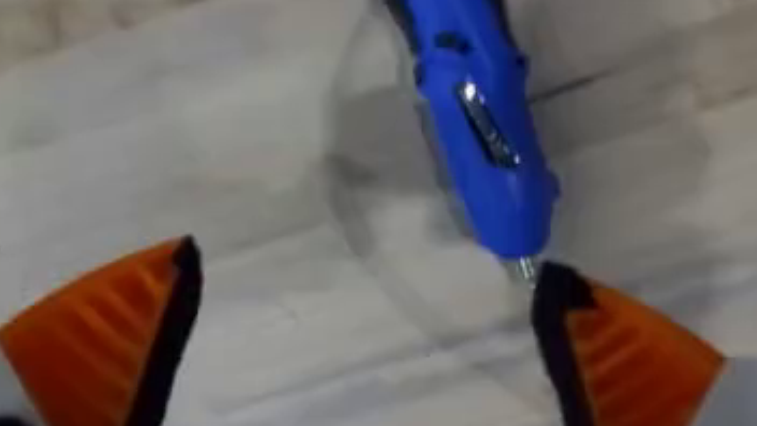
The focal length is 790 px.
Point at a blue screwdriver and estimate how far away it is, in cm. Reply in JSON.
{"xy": [446, 7], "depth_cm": 37.2}
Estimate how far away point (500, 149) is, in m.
0.376
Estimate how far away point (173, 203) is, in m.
0.440
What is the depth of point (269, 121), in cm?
42.6
